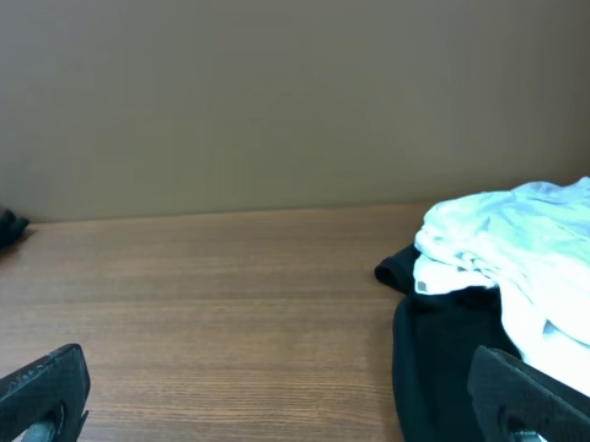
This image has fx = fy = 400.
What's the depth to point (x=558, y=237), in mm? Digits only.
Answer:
451
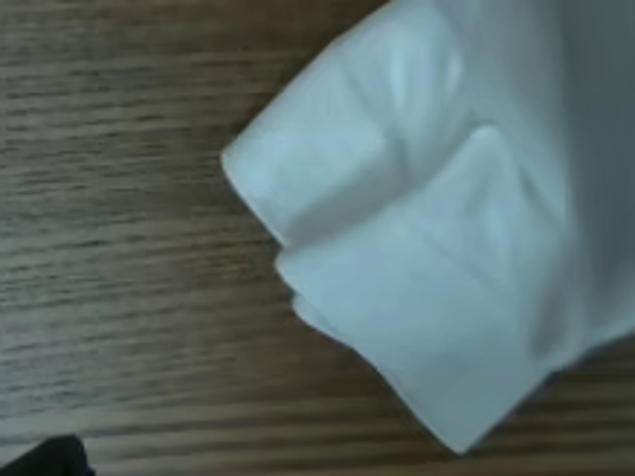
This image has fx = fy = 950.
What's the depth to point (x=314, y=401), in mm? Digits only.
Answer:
170
